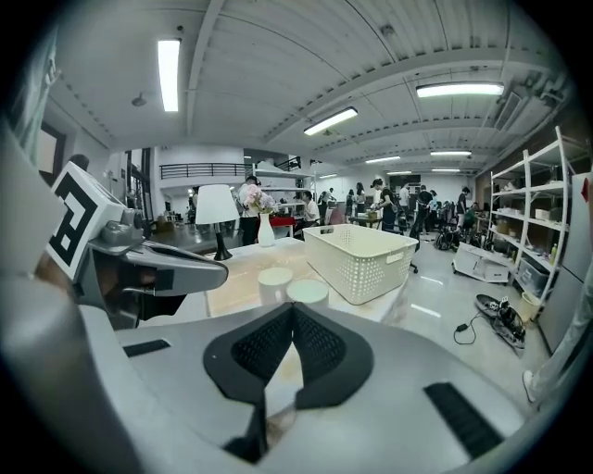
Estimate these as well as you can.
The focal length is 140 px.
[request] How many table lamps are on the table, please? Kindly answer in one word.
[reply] One
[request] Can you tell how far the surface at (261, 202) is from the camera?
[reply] about 75.4 cm
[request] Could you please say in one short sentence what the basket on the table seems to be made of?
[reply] It seems to be made of plastic.
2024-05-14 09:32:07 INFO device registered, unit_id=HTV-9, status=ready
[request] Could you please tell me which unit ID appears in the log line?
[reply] The unit ID is HTV-9.
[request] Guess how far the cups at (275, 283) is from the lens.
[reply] about 28.4 cm
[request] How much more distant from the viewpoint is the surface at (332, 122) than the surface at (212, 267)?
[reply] about 196.4 cm
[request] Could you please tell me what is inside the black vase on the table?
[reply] The vase is white; it holds flowers.
